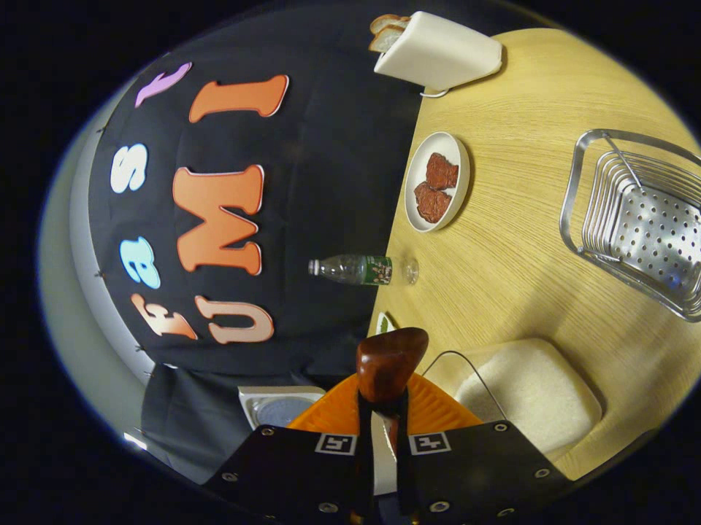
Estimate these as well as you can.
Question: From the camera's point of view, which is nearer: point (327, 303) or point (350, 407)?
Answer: Point (350, 407).

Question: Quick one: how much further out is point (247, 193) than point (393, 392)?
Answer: 20.1 in.

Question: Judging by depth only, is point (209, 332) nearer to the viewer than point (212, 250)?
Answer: No.

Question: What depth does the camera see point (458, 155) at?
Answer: 12.3 in.

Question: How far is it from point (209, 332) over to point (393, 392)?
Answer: 42.9 in.

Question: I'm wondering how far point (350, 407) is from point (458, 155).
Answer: 15.5 in.

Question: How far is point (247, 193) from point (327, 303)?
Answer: 20.9 in.

